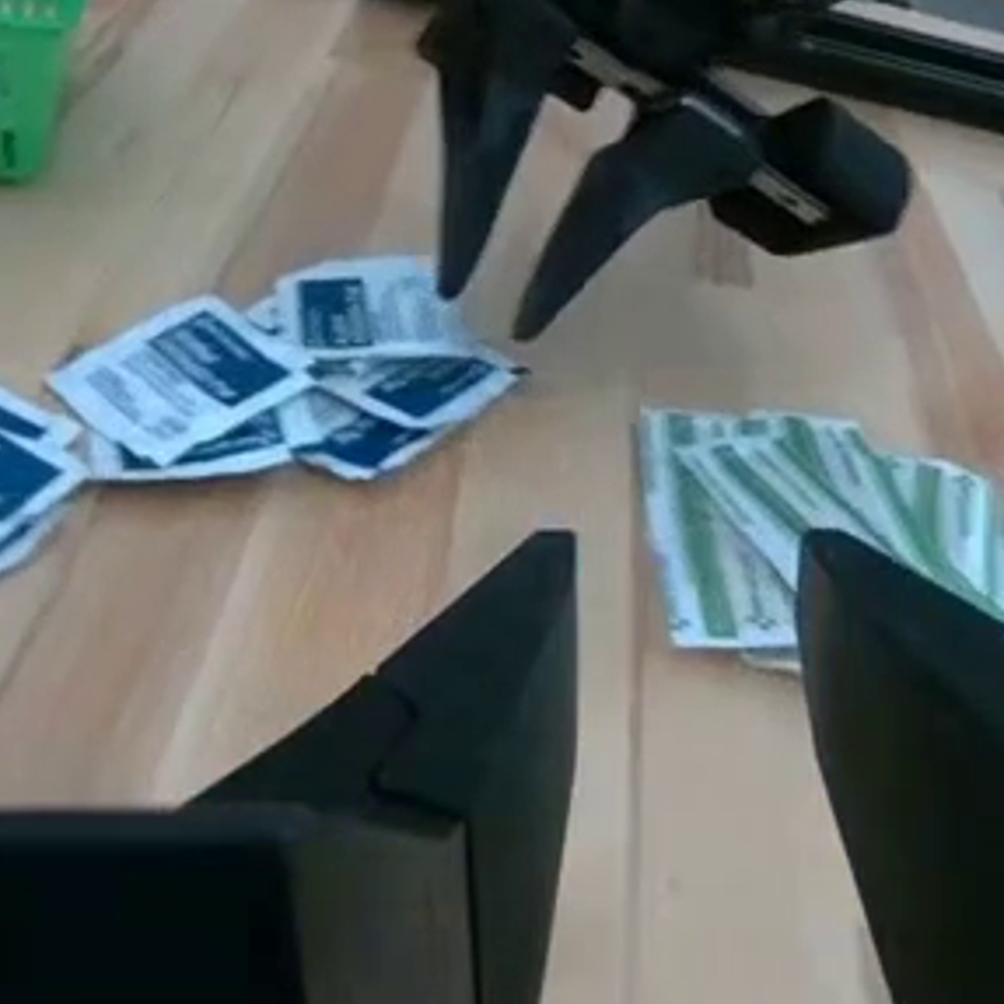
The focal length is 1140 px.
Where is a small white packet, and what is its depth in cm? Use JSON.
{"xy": [190, 369], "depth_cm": 28.6}
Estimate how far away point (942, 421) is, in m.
0.353
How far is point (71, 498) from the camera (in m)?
0.248
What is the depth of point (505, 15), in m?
0.294
